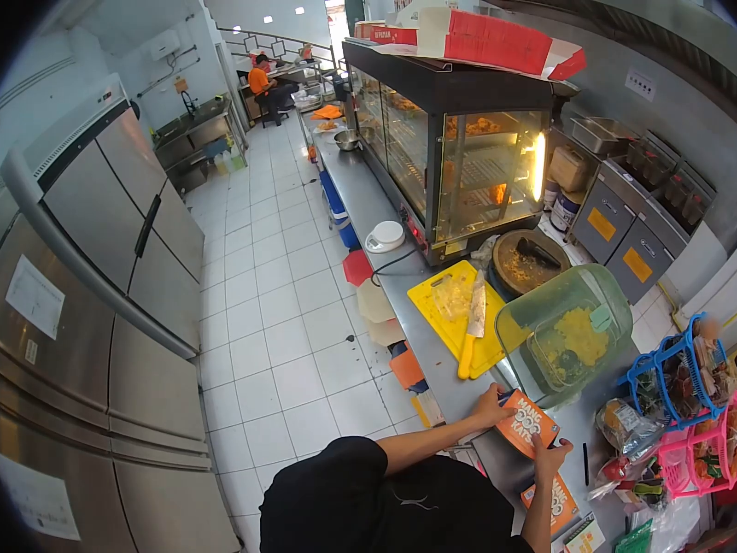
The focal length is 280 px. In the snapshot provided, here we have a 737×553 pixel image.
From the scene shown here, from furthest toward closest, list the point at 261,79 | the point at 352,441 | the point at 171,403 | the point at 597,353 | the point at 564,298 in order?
the point at 261,79 > the point at 171,403 > the point at 564,298 > the point at 597,353 > the point at 352,441

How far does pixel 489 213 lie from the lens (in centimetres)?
90.1

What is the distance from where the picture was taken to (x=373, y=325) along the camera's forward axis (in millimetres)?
1507

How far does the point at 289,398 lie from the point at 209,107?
12.974 ft

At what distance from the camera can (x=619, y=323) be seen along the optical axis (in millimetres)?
665

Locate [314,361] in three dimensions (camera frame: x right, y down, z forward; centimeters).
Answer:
(-34.8, 53.4, 170.4)

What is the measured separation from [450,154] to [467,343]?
0.53 metres

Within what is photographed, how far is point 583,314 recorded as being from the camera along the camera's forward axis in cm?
71.0

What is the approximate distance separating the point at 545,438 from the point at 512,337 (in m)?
0.33

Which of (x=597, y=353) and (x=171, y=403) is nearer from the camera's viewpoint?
(x=597, y=353)

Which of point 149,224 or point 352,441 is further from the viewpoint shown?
point 149,224

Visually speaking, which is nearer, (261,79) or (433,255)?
(433,255)

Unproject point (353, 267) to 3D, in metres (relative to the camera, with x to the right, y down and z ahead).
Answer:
(-0.088, -0.054, 1.702)

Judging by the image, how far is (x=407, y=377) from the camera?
4.403 feet

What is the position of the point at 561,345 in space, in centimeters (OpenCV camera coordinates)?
(60.3, 21.6, 71.4)

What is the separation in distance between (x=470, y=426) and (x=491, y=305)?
42.6cm

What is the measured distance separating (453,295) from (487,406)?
14.24 inches

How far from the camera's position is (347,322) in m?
1.83

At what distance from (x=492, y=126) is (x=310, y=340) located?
5.193ft

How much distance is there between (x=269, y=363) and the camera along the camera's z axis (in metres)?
1.73

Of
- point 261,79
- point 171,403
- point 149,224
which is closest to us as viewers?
point 171,403

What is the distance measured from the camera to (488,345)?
29.24 inches

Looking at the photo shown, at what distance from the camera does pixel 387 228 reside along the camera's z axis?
105.3 cm
